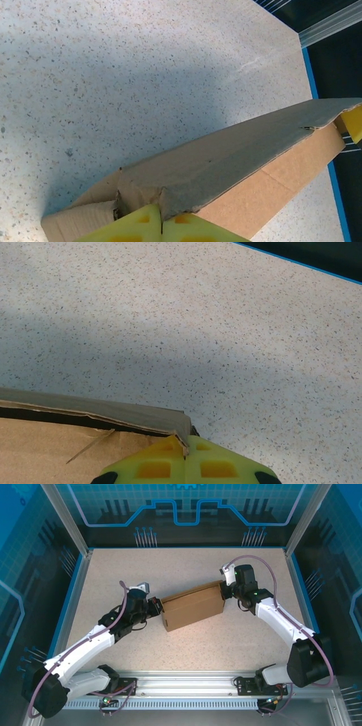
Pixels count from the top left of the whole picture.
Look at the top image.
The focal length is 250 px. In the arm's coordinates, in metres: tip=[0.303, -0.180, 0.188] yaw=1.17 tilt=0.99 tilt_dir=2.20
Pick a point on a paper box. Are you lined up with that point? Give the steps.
Paper box: pixel (228, 168)
Where the gripper would land, going straight down: (73, 216)
Error right in the picture ≈ 0.042 m
Error up in the picture ≈ 0.024 m
Picture right, in the arm's axes = (cos(yaw), sin(yaw)) = (cos(1.17), sin(1.17)) = (0.390, 0.921)
Picture up, in the arm's axes = (-sin(yaw), cos(yaw)) = (-0.921, 0.390)
Move = error right · picture right + error up · picture up = 0.042 · (0.390, 0.921) + 0.024 · (-0.921, 0.390) = (-0.006, 0.048) m
Goal = tip + move = (0.303, -0.180) + (-0.006, 0.048) = (0.297, -0.132) m
Distance to move = √((-0.006)² + 0.048²) = 0.048 m
Lined up (within 0.02 m)? 0.048 ≥ 0.02, so no
